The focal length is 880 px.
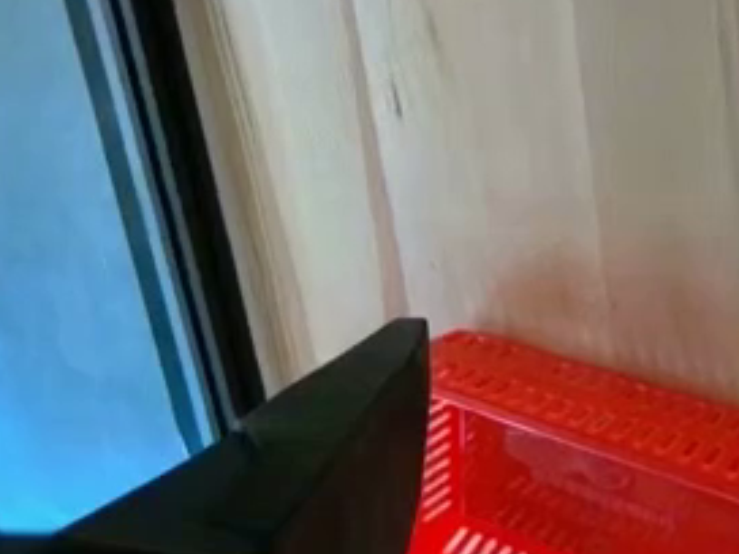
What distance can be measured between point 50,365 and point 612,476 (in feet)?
6.26

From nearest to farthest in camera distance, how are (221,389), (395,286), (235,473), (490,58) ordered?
(235,473)
(490,58)
(395,286)
(221,389)

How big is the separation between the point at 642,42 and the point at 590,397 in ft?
0.38

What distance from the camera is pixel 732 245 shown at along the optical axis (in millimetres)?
260

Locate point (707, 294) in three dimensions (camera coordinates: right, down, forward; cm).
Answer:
(10.9, 0.6, 27.1)

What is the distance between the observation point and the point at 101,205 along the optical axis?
67.84 inches

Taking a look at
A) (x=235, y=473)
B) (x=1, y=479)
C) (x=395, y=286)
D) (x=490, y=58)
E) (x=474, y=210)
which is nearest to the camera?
(x=235, y=473)

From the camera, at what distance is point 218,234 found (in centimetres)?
40.5

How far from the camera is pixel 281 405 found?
84 mm

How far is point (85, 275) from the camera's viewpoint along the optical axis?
6.078 ft

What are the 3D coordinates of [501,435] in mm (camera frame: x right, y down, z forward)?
(52, 62, 346)

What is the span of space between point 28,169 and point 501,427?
1.68 metres

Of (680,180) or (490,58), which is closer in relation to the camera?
(680,180)

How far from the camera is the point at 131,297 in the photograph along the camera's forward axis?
178.4cm

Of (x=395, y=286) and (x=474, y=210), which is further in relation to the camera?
(x=395, y=286)

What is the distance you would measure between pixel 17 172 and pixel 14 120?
0.12 meters

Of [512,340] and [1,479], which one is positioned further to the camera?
[1,479]

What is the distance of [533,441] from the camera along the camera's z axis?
1.102 ft

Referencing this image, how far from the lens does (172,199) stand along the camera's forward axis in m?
0.40

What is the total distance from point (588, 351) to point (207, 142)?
190mm

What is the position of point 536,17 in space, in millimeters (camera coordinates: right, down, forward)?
(54, -83, 274)

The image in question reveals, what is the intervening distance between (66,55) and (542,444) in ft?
4.91

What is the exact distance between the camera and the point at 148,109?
0.39 m
